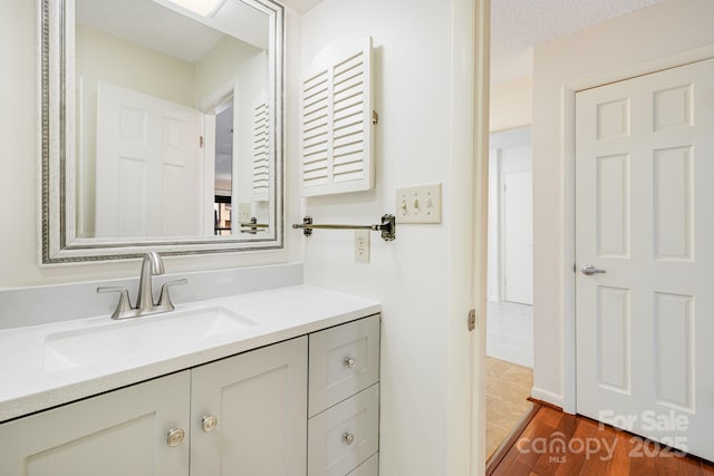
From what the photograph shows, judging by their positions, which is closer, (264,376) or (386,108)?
(264,376)

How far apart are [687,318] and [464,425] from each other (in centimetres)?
148

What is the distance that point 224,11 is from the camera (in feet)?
4.38

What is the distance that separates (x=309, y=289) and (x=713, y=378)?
6.55 ft

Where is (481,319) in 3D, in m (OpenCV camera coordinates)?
(0.40, 0.26, 1.02)

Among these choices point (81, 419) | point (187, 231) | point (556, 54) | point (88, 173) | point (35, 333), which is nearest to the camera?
point (81, 419)

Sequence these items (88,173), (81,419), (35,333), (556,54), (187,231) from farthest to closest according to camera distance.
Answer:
(556,54), (187,231), (88,173), (35,333), (81,419)

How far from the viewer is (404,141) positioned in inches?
44.6

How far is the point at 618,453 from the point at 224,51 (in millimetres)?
2715

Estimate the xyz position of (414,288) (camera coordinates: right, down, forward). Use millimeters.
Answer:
(202, 176, 1105)

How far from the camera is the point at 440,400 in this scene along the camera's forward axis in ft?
3.35

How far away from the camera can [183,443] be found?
72 centimetres

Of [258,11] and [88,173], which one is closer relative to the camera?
[88,173]

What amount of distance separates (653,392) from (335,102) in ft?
7.28

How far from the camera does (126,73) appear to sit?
1.10 metres

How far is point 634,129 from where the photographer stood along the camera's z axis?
5.66 ft

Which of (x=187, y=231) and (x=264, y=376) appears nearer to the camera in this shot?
(x=264, y=376)

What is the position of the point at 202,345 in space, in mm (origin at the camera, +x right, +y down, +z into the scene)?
(-376, 261, 767)

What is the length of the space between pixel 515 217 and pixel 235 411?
4.69 metres

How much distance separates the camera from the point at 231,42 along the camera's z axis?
4.46 feet

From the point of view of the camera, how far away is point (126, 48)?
110cm

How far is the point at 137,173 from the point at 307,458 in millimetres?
1118

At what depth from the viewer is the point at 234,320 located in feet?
3.55
